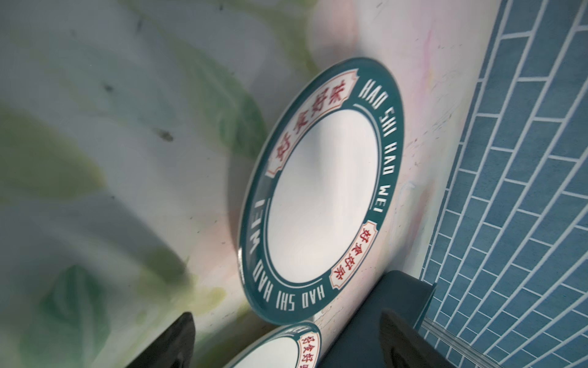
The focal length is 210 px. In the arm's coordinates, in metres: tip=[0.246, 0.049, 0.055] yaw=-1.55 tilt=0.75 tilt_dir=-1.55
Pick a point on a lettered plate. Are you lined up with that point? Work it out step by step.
Lettered plate: at (325, 175)
Where the gripper would land if lowered straight down: (250, 285)
Error right in the image ~ 0.082 m
Error up in the image ~ 0.033 m
Image right, in the arm's axes = (cos(yaw), sin(yaw)) = (cos(-1.55), sin(-1.55)) = (0.021, -1.000)
Image up, in the arm's axes = (-sin(yaw), cos(yaw)) = (1.000, 0.021)
Move = error right * image right + error up * image up = 0.082 * (0.021, -1.000) + 0.033 * (1.000, 0.021) = (0.035, -0.081) m
New position = tip + move = (0.246, 0.049) + (0.035, -0.081) = (0.281, -0.032) m
Distance to move = sqrt(0.035**2 + (-0.081)**2) = 0.088 m
Lined up (within 0.02 m)? 0.088 >= 0.02, so no
